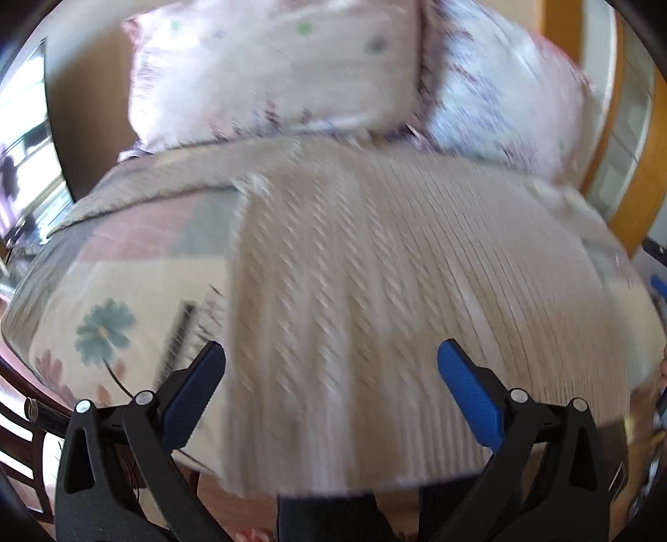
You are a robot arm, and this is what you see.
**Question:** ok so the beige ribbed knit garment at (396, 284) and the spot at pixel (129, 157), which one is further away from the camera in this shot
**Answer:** The spot at pixel (129, 157)

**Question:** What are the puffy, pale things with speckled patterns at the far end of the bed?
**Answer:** Pillows

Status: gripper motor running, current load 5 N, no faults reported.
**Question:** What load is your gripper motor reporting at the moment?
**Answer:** My gripper motor is reporting a load of 5 N.

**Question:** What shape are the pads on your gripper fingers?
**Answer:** Roughly rectangular

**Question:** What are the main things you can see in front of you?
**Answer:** Bed, pillows, knitwear, gripper fingers, chair

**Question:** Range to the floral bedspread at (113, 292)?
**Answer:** 17.8 centimeters

